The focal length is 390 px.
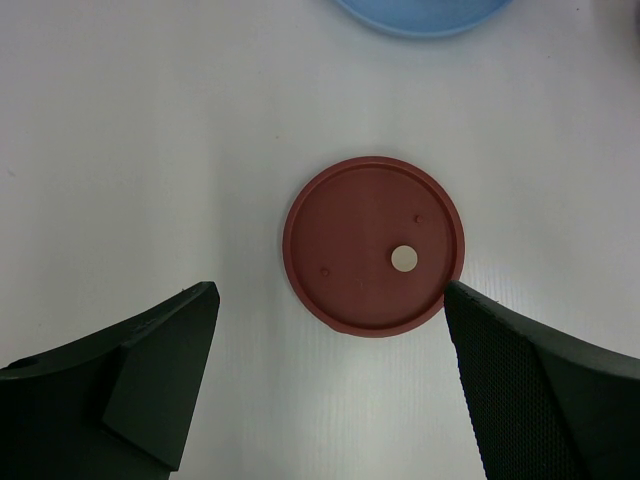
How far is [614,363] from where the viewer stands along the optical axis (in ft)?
0.24

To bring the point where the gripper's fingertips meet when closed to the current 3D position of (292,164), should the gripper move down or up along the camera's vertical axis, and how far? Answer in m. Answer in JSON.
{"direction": "up", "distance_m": 0.082}

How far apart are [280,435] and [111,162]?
0.26 metres

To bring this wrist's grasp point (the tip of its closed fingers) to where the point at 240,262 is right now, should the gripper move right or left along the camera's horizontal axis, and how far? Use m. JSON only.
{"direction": "left", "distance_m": 0.070}

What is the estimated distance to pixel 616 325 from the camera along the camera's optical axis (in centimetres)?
31.6

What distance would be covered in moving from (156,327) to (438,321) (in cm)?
25.8

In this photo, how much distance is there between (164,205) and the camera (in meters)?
0.32

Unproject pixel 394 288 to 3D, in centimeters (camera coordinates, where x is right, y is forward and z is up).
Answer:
(5.5, 31.3, -3.8)

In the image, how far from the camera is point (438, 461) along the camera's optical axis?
0.31m

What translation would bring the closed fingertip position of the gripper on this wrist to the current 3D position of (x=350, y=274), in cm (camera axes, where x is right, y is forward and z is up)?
(1.9, 16.5, -0.8)

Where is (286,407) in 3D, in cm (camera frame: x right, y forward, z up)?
(-3.1, 31.0, -13.3)

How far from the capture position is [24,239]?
31.9 centimetres

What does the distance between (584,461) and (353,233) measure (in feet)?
0.83

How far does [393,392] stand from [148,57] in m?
0.35

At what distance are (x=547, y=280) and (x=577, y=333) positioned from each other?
0.05 meters

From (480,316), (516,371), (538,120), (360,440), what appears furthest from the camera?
(538,120)

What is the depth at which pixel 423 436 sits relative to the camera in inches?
12.17

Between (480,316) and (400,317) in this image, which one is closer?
(480,316)

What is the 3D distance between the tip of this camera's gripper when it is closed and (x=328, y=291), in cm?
16.6

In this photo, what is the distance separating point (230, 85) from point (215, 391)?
0.25 metres

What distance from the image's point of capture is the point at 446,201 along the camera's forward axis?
1.032ft

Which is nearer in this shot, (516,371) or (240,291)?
(516,371)

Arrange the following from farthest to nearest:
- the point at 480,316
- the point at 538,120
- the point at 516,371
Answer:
the point at 538,120 > the point at 480,316 > the point at 516,371

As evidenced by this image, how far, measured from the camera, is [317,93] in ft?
1.08

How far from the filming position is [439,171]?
12.81 inches

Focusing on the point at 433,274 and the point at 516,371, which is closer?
the point at 516,371

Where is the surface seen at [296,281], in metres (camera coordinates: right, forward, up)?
(-0.022, 0.307, -0.032)
